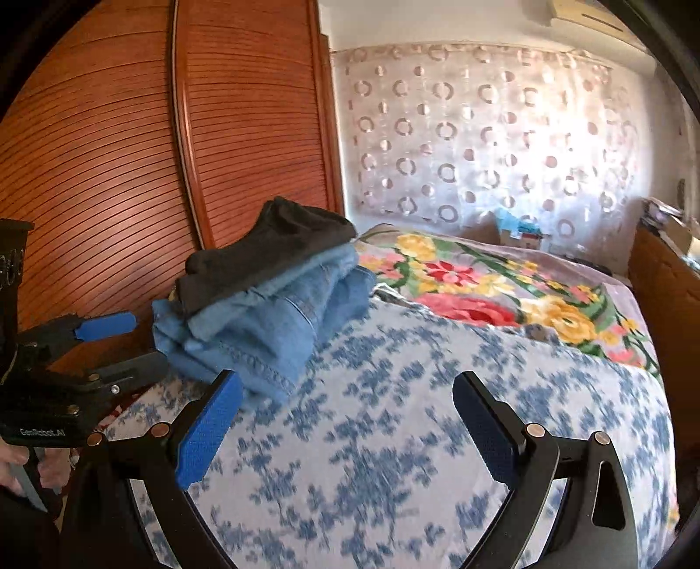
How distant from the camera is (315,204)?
1203mm

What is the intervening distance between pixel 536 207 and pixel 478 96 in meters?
0.848

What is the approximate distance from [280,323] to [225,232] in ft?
2.177

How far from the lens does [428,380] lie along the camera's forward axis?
10.98 inches

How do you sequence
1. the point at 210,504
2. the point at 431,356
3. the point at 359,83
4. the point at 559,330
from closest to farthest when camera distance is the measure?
the point at 210,504
the point at 431,356
the point at 559,330
the point at 359,83

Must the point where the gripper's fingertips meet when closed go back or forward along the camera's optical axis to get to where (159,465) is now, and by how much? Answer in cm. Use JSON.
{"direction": "back", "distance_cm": 7.8}

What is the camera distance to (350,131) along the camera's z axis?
1892 mm

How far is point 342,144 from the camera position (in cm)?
199.6

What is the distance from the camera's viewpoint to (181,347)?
257mm

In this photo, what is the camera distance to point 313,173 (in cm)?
113.7

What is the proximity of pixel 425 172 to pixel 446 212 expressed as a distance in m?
0.329

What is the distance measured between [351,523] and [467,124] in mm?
2023

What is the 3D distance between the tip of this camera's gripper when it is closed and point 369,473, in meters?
0.131

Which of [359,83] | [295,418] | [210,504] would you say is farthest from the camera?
[359,83]

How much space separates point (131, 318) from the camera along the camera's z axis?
9.25 inches

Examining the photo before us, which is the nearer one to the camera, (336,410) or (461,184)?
(336,410)

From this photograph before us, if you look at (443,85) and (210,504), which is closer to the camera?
(210,504)

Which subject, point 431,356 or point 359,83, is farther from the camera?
point 359,83

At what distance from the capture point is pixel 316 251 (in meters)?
0.391

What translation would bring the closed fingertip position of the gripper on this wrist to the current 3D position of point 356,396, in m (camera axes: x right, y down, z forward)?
(0.010, 0.062, 0.144)

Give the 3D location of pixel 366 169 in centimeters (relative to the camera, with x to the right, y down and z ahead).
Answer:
(16.4, -105.4, 200.7)

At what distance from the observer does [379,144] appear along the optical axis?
1834 millimetres

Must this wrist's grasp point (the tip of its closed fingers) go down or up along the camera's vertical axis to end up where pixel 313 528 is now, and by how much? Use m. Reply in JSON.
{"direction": "down", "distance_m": 0.140}

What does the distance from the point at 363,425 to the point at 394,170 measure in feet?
6.626

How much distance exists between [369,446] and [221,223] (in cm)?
83.4

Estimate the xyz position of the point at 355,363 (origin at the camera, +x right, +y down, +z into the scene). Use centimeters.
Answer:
(1.1, 7.2, 31.2)

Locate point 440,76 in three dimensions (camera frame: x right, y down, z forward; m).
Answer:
(0.641, -1.535, 1.309)
